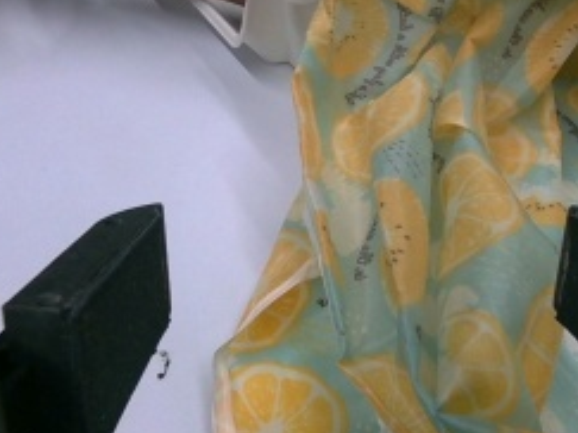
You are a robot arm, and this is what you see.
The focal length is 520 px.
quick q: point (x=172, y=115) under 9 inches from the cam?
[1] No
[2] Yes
[1] No
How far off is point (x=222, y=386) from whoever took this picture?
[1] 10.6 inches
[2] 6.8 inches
[2] 6.8 inches
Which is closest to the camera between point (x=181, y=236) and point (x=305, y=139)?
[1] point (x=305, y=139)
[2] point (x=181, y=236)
[1] point (x=305, y=139)
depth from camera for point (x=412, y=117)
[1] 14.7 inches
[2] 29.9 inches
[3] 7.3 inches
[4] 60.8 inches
[3] 7.3 inches
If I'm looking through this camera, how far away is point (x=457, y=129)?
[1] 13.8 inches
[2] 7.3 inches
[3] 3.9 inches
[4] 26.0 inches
[2] 7.3 inches
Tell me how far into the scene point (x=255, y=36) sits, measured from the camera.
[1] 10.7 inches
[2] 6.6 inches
[1] 10.7 inches
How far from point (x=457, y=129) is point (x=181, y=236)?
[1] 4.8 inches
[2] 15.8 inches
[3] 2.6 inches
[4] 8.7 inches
[1] 4.8 inches
